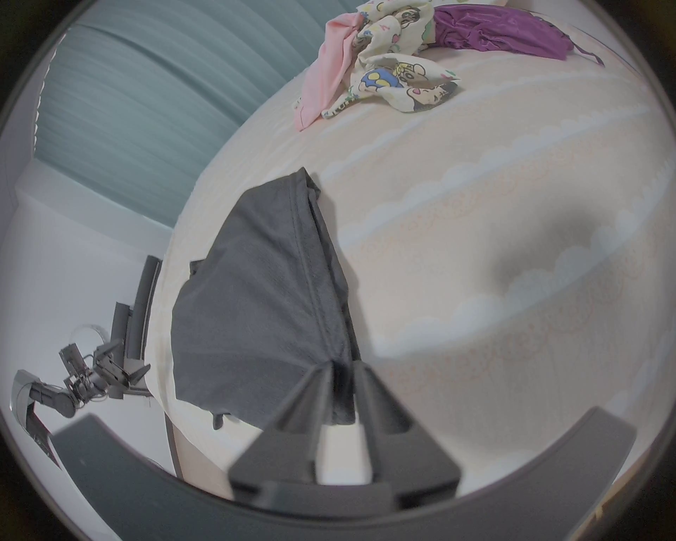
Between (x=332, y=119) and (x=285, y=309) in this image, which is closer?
(x=285, y=309)

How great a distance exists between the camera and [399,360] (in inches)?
3.26

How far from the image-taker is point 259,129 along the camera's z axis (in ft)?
1.432

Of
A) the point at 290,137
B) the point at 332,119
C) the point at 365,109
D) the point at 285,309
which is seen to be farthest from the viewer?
the point at 290,137

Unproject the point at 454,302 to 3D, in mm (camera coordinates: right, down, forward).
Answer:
(56, 15, 78)

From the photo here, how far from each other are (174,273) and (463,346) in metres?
0.714

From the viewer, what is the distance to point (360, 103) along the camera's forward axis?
176 millimetres

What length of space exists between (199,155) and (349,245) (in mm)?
1979

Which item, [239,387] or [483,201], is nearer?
[483,201]

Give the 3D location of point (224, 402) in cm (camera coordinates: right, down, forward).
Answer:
(-9.9, 11.4, 12.3)

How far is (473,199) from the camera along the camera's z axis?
85 millimetres

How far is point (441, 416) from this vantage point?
6.3 centimetres

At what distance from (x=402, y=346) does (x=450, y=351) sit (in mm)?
23

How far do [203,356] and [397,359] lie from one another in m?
0.186

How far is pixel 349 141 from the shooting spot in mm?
161

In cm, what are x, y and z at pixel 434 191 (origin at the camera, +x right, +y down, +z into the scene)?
(6.0, -4.9, 9.9)

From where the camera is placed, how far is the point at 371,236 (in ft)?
0.379

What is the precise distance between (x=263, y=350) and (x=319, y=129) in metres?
0.258

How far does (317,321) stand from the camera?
0.329 ft

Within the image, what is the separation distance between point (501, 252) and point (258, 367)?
165mm

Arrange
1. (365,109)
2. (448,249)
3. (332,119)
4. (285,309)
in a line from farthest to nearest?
1. (332,119)
2. (365,109)
3. (285,309)
4. (448,249)

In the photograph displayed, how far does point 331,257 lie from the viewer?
118 millimetres
